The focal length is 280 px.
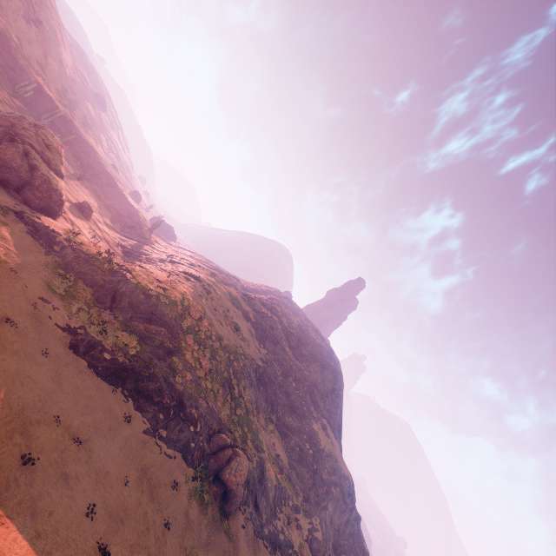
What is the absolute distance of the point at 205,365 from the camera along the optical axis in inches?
1070

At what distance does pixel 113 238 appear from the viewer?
154ft

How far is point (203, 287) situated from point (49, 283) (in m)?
21.6

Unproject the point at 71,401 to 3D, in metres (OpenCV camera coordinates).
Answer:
(-11.21, 6.73, 15.11)

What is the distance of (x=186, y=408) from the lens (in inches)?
885

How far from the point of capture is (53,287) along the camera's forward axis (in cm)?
1862

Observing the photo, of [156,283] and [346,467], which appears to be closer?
[156,283]

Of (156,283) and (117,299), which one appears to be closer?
(117,299)

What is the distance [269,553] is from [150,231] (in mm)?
61196

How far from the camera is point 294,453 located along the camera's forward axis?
3800cm

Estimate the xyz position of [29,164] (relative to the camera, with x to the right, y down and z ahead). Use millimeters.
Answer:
(-21050, -9622, 23594)

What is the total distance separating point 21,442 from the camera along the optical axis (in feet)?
36.8

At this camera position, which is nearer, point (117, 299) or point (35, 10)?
point (117, 299)

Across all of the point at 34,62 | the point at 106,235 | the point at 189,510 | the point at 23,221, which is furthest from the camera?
the point at 34,62

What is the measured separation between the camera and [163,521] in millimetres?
15883

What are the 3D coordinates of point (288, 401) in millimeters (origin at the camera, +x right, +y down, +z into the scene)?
(1716, 19566, 43938)

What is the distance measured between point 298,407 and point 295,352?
12525mm

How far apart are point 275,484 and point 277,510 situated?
2203mm

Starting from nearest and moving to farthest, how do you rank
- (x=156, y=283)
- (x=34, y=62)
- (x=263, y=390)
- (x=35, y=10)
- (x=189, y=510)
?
(x=189, y=510), (x=156, y=283), (x=263, y=390), (x=34, y=62), (x=35, y=10)

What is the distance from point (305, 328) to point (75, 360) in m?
53.7

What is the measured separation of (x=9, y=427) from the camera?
1116cm

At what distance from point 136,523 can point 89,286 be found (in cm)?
1603

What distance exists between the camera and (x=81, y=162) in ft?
198
